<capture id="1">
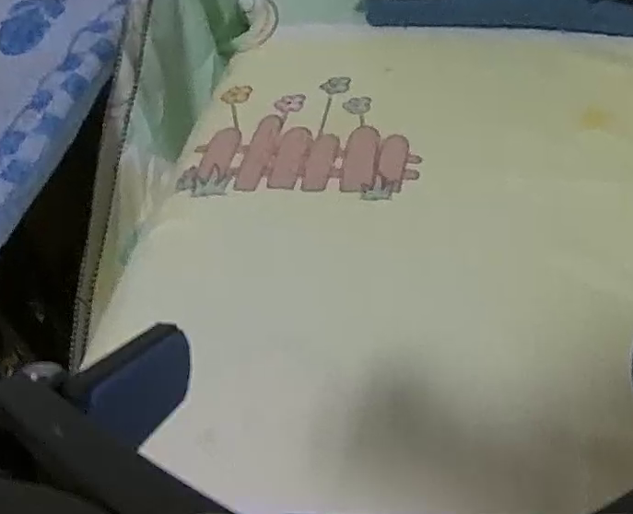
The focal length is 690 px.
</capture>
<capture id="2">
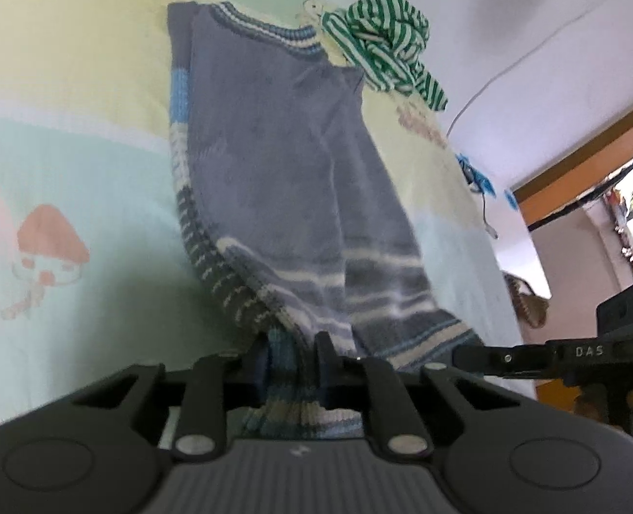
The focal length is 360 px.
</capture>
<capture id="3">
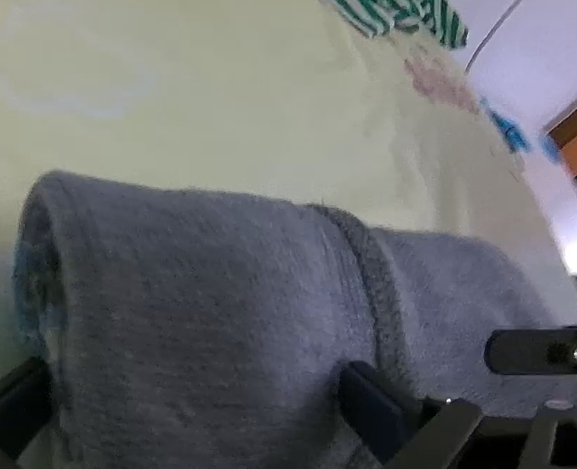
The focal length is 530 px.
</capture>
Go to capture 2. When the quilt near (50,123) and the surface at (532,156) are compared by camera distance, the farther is the surface at (532,156).
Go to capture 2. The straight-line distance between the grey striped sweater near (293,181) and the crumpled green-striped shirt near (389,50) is 40.8 cm.
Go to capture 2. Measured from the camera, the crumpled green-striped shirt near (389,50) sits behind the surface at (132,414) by 46.0 cm.
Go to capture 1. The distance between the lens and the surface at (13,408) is 9.0 cm.
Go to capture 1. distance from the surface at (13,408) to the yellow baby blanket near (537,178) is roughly 30.2 cm
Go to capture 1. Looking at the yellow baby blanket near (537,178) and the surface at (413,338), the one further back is the yellow baby blanket near (537,178).
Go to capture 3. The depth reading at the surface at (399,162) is 36.9 cm.
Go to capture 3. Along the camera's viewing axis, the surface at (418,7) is 52.4 cm out.
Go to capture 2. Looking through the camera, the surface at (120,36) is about 25.0 cm away.
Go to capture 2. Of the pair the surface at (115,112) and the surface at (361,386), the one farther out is the surface at (115,112).
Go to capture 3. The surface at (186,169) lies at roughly 23.9 cm from the camera.
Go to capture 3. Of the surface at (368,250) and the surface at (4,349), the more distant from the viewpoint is the surface at (368,250).
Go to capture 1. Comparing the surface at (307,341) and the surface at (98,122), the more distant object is the surface at (98,122).
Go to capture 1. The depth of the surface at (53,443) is 8.3 cm.
